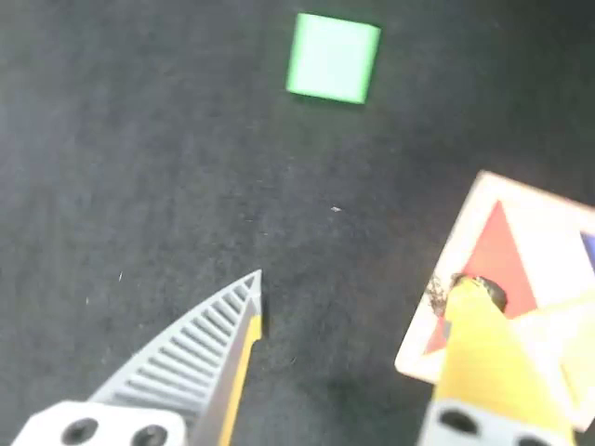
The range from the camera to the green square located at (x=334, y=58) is 7.6 inches.
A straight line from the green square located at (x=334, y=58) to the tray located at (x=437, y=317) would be 5.8 inches long.
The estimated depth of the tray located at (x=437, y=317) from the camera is 9.2 inches.
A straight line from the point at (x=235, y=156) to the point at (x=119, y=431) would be 6.3 inches long.
